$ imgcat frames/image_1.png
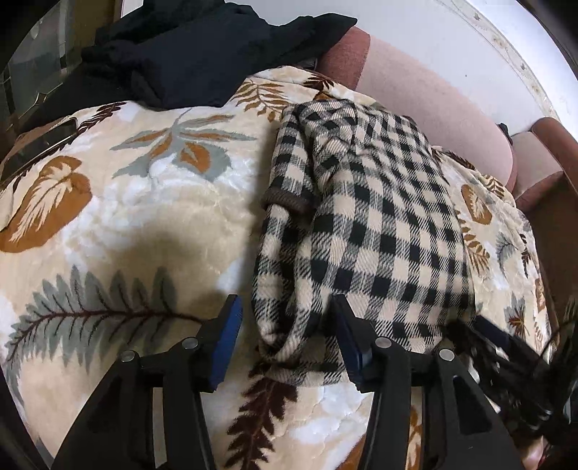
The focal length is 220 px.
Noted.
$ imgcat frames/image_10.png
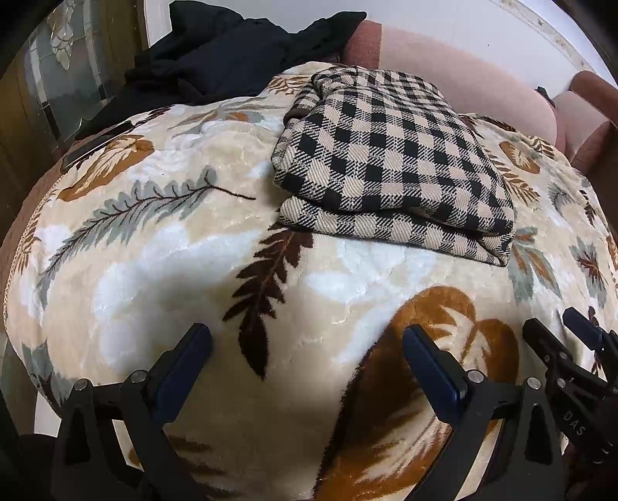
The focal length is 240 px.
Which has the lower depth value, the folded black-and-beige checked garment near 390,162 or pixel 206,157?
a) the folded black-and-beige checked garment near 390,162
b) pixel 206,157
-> a
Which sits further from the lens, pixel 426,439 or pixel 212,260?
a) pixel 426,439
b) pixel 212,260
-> b
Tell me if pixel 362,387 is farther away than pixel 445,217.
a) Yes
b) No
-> b
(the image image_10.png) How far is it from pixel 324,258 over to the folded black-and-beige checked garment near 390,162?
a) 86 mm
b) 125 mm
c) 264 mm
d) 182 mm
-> a
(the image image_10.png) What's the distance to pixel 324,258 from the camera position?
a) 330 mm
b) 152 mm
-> b
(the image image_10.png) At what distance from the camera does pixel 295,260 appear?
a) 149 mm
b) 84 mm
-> a
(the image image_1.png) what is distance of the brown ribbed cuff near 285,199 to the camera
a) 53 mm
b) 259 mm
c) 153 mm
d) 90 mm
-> c
